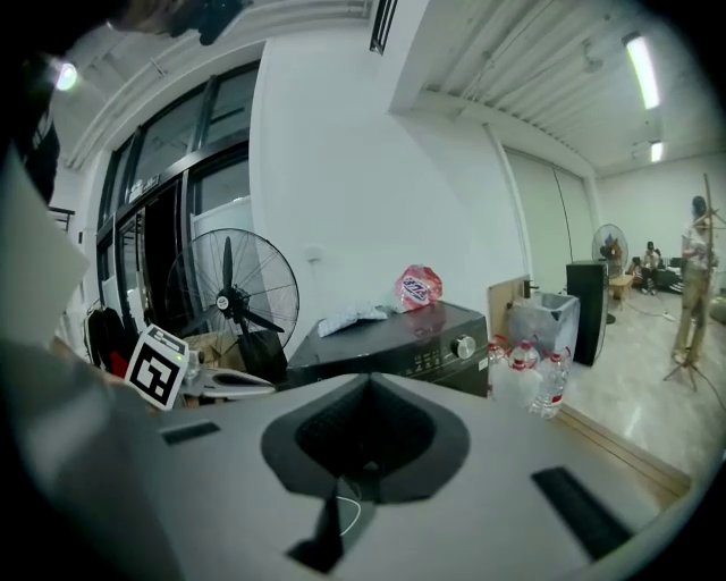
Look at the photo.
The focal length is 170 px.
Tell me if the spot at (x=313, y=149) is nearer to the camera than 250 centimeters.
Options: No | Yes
Yes
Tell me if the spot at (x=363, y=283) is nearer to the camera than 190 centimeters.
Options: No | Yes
Yes
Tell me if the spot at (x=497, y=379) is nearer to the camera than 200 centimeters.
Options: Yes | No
Yes
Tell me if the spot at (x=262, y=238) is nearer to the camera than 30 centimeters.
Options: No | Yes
No
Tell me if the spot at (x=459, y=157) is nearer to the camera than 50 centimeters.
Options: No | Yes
No
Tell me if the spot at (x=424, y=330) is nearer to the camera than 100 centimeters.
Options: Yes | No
Yes
